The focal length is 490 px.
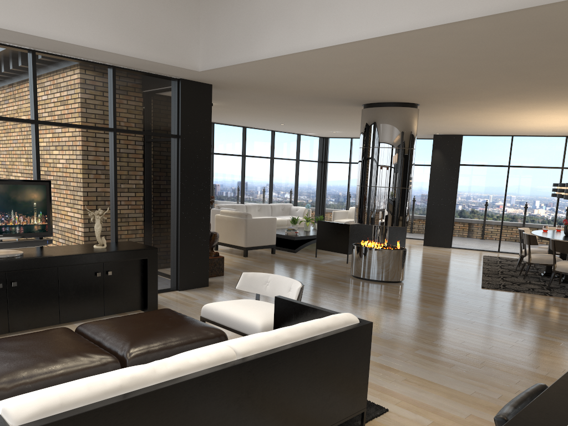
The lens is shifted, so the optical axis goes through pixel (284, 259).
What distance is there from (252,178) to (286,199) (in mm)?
1401

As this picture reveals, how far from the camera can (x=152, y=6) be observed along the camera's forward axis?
5.15 meters

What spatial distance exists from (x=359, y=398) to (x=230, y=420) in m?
1.04

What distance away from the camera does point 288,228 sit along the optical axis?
10.5m

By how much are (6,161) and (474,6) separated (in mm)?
4495

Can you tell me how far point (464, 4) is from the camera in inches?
136

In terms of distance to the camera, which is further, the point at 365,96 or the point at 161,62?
the point at 365,96

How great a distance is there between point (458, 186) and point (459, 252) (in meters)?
1.70

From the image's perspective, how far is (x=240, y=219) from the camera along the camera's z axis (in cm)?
947

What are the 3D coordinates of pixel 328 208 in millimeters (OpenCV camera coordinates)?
(1310, -1518, 14550)

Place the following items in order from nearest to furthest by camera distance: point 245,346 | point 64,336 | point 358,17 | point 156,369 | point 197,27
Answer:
point 156,369 < point 245,346 < point 64,336 < point 358,17 < point 197,27

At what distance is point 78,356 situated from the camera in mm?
2958

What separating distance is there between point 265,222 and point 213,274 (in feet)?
8.12

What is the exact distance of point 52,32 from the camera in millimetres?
4499

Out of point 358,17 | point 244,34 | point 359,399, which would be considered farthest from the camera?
point 244,34

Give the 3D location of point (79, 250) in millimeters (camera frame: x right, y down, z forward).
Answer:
(-2105, -92, 5029)

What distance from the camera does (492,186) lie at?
11.6m

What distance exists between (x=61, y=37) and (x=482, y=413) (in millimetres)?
4825

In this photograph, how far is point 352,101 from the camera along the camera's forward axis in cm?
734

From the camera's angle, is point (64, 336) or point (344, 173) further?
point (344, 173)

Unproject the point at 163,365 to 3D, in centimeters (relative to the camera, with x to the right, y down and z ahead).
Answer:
(-50, 44, 204)

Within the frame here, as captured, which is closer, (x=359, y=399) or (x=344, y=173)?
(x=359, y=399)

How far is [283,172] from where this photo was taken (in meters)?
13.3
